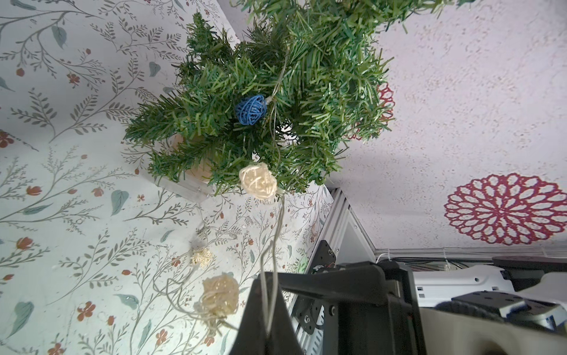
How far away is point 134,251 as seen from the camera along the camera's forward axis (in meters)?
0.27

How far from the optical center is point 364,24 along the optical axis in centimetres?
15.3

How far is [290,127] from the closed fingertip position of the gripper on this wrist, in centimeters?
14.3

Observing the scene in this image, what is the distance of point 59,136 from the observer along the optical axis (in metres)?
0.25

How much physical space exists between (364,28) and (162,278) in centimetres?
35.5

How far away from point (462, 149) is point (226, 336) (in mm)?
618

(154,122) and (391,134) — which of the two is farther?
(391,134)

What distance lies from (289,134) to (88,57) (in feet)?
1.05

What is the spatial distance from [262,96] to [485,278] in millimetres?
448

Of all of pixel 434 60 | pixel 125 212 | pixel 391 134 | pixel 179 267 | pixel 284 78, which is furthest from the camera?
pixel 391 134

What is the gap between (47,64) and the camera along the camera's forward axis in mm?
255

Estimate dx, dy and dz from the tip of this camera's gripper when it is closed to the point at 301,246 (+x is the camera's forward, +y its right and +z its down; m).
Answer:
(0.386, 0.076, 0.110)

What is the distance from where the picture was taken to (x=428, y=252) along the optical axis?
63.3 centimetres

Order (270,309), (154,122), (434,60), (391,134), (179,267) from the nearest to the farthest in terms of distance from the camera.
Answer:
1. (270,309)
2. (154,122)
3. (179,267)
4. (434,60)
5. (391,134)

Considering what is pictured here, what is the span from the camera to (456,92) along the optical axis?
0.42m

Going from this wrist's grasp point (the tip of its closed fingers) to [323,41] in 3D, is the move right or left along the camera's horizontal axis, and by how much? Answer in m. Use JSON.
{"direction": "right", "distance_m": 0.044}

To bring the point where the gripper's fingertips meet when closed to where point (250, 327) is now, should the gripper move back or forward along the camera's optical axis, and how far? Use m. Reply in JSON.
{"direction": "back", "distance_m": 0.030}

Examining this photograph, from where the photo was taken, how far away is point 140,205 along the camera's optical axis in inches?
11.20

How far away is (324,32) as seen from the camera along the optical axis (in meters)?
0.16

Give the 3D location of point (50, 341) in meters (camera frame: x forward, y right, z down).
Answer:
(0.203, -0.227, 0.161)

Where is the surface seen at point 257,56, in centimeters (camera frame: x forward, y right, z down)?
(20.1, -1.3, -11.4)

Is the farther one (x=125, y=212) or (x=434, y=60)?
(x=434, y=60)

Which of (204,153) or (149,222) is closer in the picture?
(204,153)

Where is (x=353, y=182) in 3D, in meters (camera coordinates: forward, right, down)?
(0.651, 0.276, 0.021)

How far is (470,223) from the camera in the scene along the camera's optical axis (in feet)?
1.76

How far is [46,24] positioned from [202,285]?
1.326ft

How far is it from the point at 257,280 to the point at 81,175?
0.940 ft
